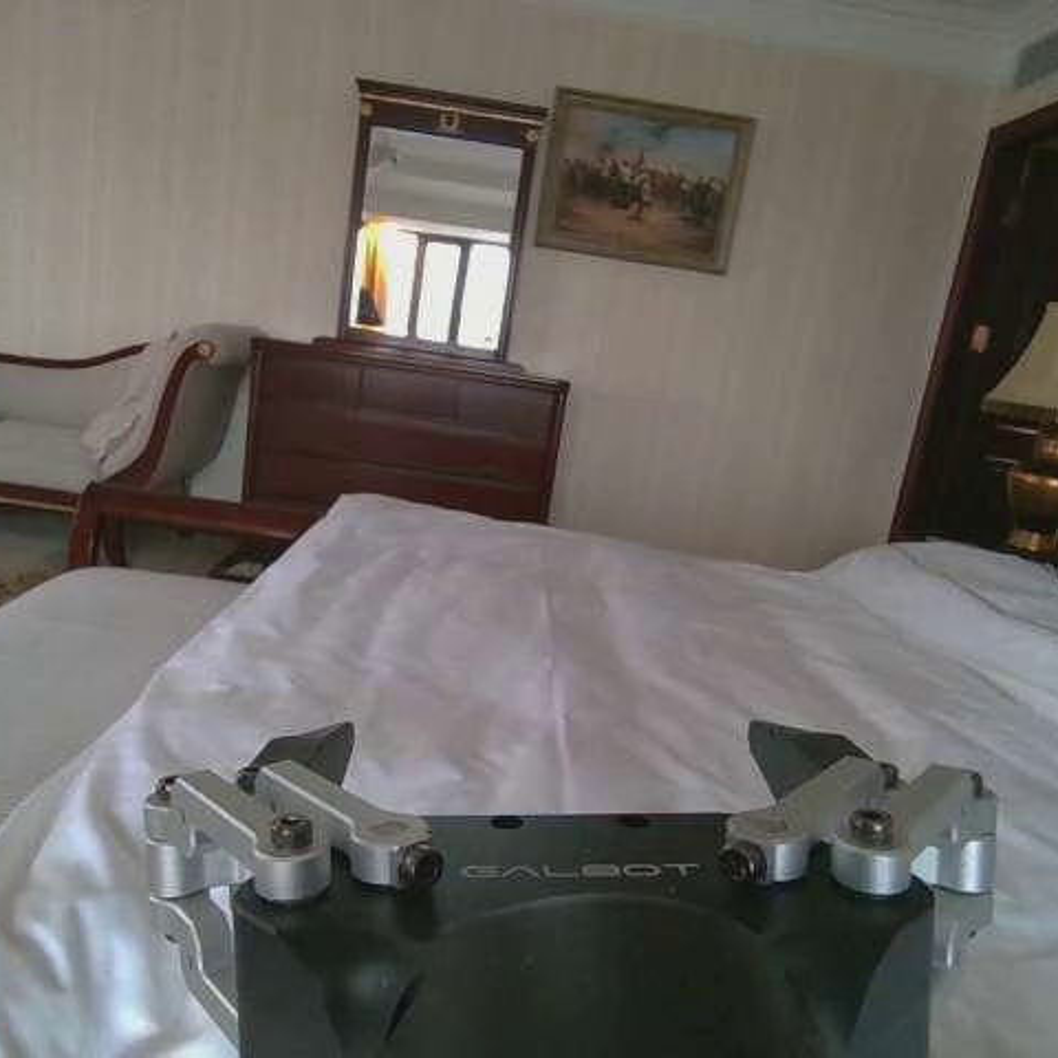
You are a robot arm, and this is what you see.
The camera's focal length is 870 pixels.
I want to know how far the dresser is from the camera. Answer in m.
That's 3.25 metres.
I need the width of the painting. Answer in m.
My estimate is 0.80 metres.
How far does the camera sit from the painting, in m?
Maybe 3.53 metres.
